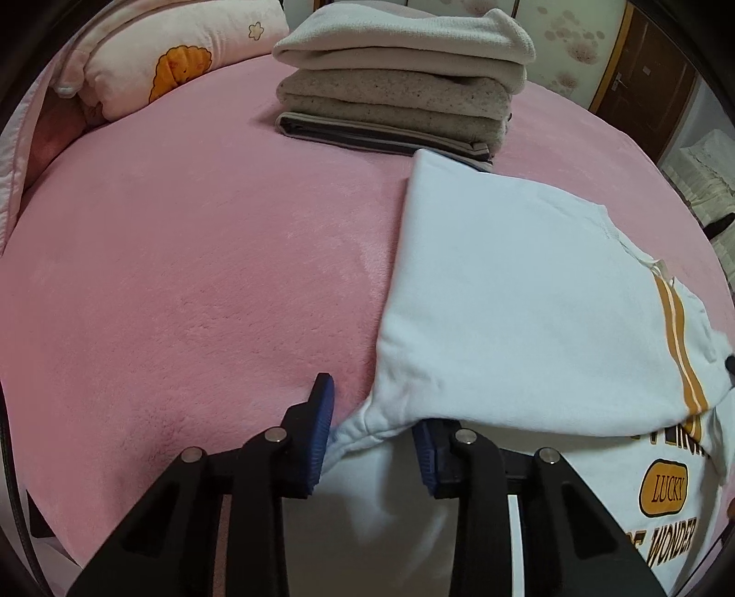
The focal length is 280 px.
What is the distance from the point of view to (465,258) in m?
0.14

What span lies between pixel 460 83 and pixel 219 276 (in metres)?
0.23

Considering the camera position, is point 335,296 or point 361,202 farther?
point 361,202

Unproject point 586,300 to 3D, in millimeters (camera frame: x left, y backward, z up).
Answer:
(-141, -141, 7)

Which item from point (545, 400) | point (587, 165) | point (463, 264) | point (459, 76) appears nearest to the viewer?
point (545, 400)

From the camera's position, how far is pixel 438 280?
0.14 meters

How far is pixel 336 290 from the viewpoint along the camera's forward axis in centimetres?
13.8

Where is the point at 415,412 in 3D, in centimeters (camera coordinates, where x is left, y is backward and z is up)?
(-1.8, -9.8, -3.7)

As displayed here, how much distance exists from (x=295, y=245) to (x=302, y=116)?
0.17 meters

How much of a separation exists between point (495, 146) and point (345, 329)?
220mm

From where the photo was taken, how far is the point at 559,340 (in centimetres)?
12.6

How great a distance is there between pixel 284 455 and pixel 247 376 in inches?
1.93

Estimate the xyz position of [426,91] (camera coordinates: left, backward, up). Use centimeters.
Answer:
(-5.0, -18.2, 18.5)

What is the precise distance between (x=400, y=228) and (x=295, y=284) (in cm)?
7.0

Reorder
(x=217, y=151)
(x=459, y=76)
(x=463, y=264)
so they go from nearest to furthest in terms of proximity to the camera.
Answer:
(x=463, y=264) < (x=459, y=76) < (x=217, y=151)

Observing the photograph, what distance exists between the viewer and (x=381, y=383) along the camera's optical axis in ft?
0.34

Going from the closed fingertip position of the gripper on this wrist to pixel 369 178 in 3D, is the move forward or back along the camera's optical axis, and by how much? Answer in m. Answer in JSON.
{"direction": "forward", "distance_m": 0.062}

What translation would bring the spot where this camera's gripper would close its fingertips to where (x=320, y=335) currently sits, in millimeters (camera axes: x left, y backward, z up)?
(20, 6, 24)

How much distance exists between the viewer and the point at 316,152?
0.21 m

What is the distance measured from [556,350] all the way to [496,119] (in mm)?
197

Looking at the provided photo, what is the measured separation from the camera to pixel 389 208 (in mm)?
174

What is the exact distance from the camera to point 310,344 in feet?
0.40

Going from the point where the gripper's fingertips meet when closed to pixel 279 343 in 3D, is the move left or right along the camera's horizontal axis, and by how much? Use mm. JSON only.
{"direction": "left", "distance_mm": 38}

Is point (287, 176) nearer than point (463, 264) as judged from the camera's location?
No

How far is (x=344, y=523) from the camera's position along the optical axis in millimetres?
84

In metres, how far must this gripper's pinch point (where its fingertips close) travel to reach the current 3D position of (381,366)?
0.03
